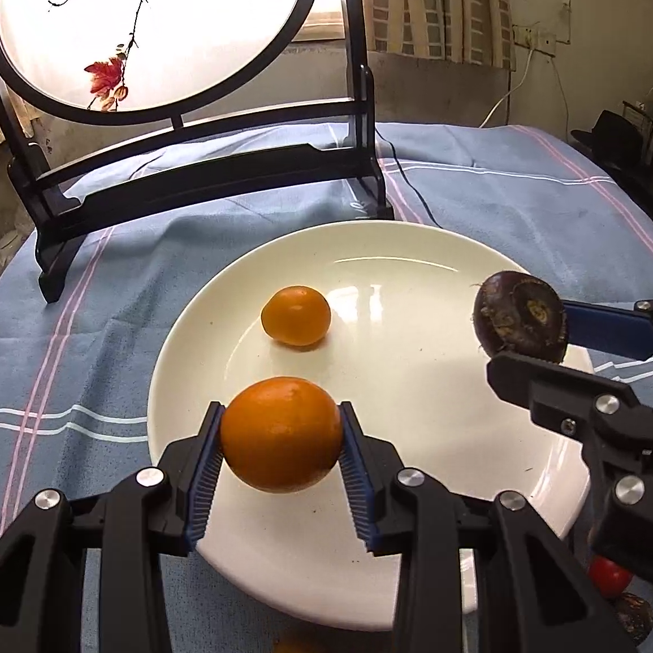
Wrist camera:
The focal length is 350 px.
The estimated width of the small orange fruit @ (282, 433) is 36 mm.
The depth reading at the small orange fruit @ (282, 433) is 93 mm.
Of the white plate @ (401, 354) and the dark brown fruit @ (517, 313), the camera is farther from the white plate.
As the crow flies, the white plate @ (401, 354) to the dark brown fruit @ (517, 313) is 107 mm.
